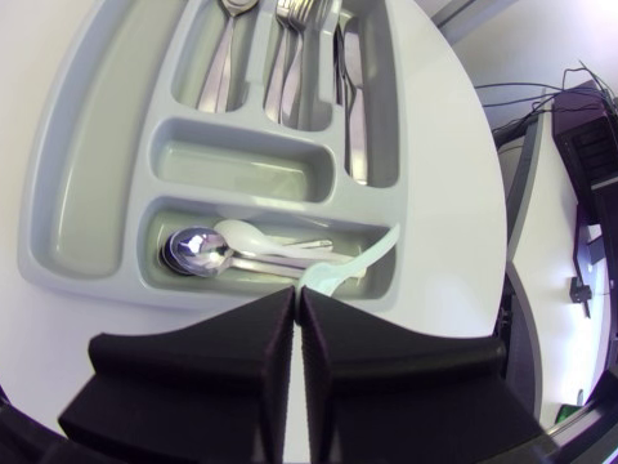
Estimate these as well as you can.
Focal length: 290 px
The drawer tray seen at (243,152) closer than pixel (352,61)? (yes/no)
yes
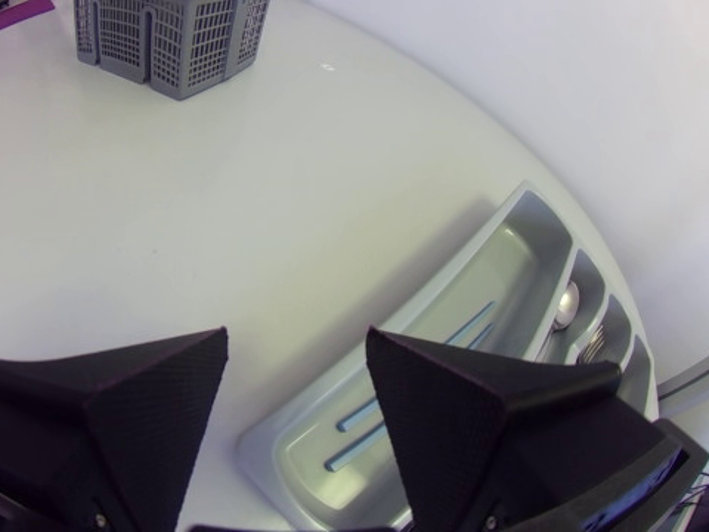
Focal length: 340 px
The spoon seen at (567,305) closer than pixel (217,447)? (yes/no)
no
